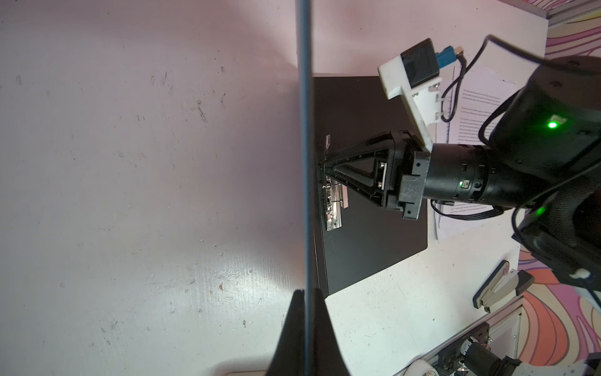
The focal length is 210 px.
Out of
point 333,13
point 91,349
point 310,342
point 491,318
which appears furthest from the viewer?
point 491,318

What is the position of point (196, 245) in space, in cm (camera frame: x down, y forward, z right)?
(6.6, 24.7, -12.5)

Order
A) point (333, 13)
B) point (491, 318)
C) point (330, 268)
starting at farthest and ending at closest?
1. point (491, 318)
2. point (330, 268)
3. point (333, 13)

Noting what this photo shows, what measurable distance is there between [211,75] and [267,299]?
27.4 centimetres

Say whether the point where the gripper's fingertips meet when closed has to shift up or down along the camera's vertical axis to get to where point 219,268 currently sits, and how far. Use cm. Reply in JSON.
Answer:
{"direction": "down", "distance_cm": 4.6}

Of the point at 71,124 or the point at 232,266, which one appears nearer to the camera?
the point at 71,124

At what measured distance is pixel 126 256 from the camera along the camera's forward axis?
221 millimetres

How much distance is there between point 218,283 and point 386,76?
28.7cm

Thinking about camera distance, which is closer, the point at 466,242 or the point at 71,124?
the point at 71,124

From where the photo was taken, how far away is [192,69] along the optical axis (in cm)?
22.3

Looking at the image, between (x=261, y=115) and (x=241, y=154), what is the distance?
2.01 inches

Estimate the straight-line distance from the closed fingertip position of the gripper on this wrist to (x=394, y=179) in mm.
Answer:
163

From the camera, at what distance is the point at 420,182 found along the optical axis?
19.4 centimetres

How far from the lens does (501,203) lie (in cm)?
20.5

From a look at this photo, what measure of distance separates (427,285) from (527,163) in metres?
0.36

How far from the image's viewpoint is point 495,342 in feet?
2.01

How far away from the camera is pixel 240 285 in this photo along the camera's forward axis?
0.28 metres

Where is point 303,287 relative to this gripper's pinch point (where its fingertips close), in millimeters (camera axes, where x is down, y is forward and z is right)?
(93, 221, 3)

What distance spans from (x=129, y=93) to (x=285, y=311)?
312mm

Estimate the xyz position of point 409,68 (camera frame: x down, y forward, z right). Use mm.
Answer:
(-98, 190, 97)

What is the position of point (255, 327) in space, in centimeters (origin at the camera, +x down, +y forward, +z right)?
(18.5, 29.3, -6.4)

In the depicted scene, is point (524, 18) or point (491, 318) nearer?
point (524, 18)

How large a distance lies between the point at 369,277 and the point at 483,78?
44.5 cm

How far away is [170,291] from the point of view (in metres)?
0.24

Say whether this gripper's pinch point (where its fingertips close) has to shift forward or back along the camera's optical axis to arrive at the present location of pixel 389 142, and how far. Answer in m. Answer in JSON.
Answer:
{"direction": "forward", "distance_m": 0.118}

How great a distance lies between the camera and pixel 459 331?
52.6cm

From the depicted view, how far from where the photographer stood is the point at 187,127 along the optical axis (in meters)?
0.23
